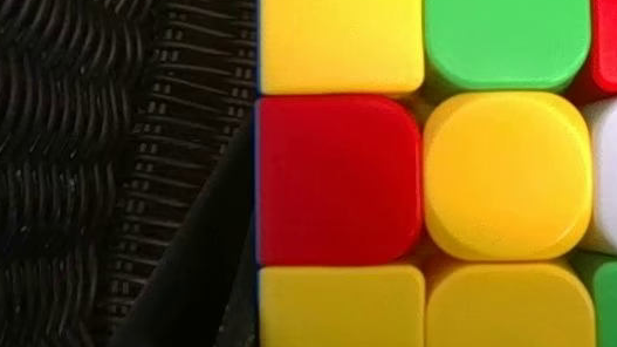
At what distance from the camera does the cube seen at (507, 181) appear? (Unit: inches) Its depth is about 3.2in.
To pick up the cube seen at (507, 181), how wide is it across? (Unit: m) 0.018m or so.
